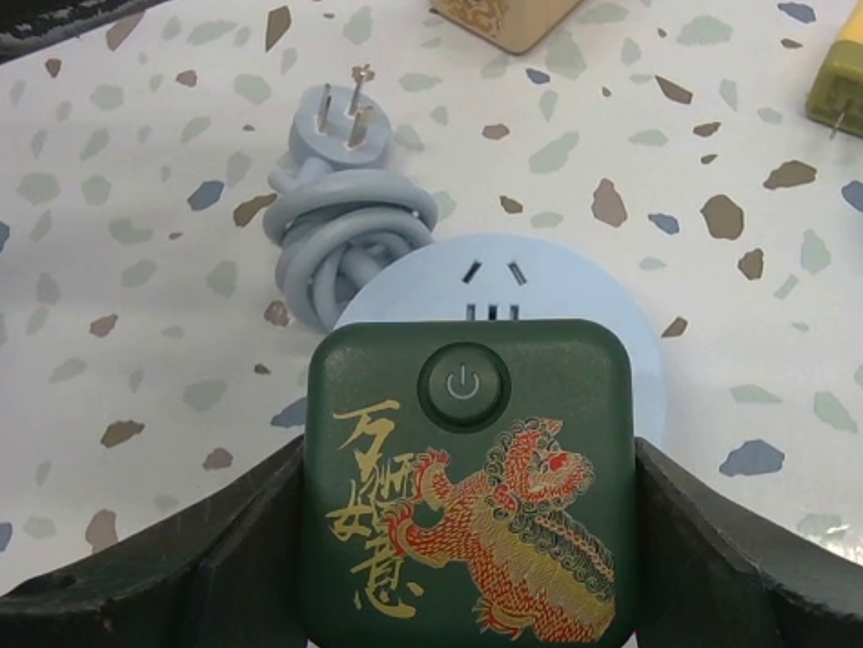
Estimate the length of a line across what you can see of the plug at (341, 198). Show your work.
Physical size: about 4.7 cm
Edge pixels: (267, 234), (395, 173)
Size in the image = sqrt((395 - 267)^2 + (234 - 173)^2) = 142 px
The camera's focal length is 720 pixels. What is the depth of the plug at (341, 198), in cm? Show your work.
Depth = focal length * physical size / size in the image = 720 * 4.7 / 142 = 23.8 cm
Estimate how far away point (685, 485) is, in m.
0.114
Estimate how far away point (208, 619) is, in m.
0.083
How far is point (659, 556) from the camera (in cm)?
11.3
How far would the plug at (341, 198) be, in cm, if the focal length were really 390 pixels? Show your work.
Depth = focal length * physical size / size in the image = 390 * 4.7 / 142 = 12.9 cm
